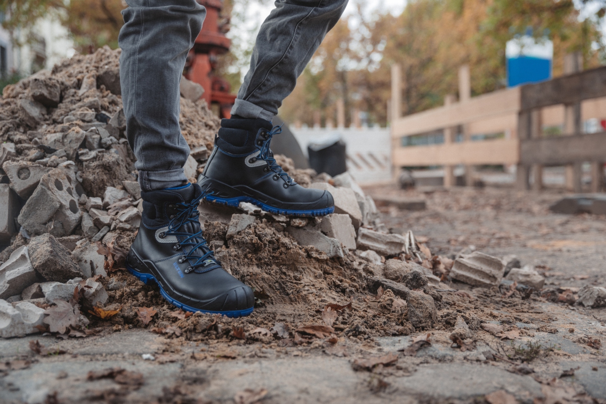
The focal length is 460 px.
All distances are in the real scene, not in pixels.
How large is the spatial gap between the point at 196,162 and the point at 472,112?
7158mm

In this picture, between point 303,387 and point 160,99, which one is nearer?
point 303,387

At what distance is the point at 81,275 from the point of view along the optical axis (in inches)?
74.2

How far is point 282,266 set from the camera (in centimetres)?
208

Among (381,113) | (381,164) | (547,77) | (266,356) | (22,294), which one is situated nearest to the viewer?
(266,356)

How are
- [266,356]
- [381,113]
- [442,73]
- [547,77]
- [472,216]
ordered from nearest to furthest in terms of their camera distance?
[266,356]
[472,216]
[547,77]
[442,73]
[381,113]

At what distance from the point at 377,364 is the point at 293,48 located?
1325 mm

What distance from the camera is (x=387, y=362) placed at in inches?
53.2

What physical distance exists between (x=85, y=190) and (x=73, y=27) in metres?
13.5

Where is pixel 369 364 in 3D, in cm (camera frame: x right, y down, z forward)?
(19, 47, 133)

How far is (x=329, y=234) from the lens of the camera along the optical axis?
2.29 meters

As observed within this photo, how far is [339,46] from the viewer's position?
21.1 meters

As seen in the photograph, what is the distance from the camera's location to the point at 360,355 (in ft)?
4.69

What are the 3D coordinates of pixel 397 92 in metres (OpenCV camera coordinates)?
(2.54, -2.94, 12.30)

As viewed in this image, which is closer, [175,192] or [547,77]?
[175,192]

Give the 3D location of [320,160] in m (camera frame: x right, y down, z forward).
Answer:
(0.26, -0.62, 6.85)

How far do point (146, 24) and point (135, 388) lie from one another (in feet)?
3.85

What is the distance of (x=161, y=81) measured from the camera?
1.62 metres

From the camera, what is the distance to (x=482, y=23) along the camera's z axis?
8500 millimetres

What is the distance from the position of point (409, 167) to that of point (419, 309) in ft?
50.8

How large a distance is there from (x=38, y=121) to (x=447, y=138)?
8.40 meters

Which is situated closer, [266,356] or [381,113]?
[266,356]

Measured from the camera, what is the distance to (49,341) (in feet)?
4.79
